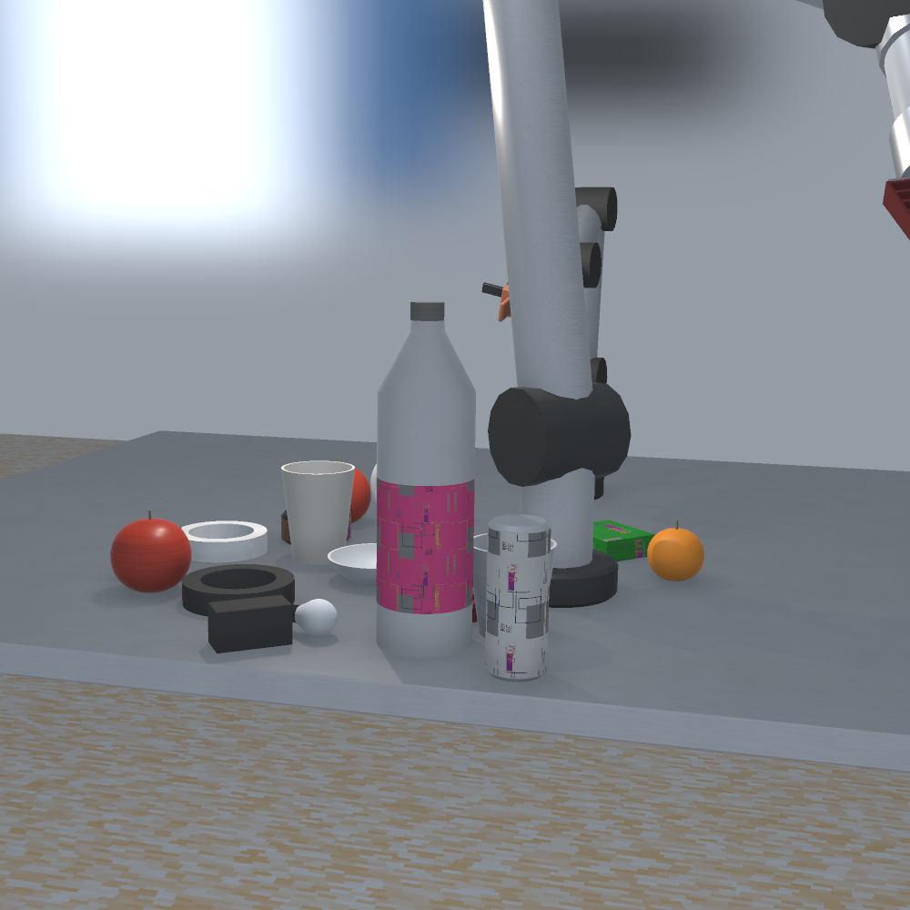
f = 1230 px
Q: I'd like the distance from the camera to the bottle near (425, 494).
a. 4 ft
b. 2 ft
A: a
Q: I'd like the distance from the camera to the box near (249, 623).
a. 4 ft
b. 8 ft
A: a
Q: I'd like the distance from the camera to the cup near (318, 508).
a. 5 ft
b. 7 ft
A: a
